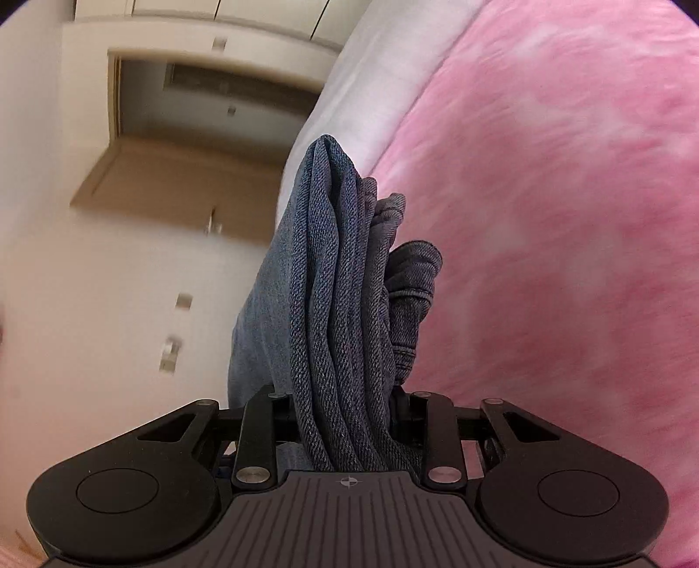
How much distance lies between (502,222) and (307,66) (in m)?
1.874

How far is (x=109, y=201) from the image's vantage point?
1.773 m

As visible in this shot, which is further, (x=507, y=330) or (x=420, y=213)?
(x=420, y=213)

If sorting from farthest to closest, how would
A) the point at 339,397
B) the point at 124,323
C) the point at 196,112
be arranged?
1. the point at 196,112
2. the point at 124,323
3. the point at 339,397

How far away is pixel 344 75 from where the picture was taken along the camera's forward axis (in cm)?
56.3

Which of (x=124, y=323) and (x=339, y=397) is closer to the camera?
(x=339, y=397)

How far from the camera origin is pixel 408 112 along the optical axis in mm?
509

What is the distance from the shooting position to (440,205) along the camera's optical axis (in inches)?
15.58

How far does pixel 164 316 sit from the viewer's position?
1.676m

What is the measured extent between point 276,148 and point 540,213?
3401mm

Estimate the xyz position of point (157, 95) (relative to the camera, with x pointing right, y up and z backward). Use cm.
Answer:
(-147.6, 164.2, -184.4)

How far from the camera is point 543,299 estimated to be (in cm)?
23.0

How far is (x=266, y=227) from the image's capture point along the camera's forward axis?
2.144 m

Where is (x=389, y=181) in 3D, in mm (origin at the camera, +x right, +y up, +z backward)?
(82, 219, -548)

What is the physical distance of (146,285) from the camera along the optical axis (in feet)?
5.567

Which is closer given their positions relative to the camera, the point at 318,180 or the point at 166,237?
the point at 318,180

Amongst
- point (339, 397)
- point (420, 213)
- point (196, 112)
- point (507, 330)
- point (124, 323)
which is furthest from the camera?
point (196, 112)

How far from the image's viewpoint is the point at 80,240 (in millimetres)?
1584

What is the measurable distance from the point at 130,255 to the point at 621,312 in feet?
7.258

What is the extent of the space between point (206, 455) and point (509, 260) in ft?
0.947

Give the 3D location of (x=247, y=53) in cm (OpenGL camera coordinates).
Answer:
(-58.3, 149.9, -145.6)

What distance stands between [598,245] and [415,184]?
32.3 cm

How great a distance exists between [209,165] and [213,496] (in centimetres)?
261.8
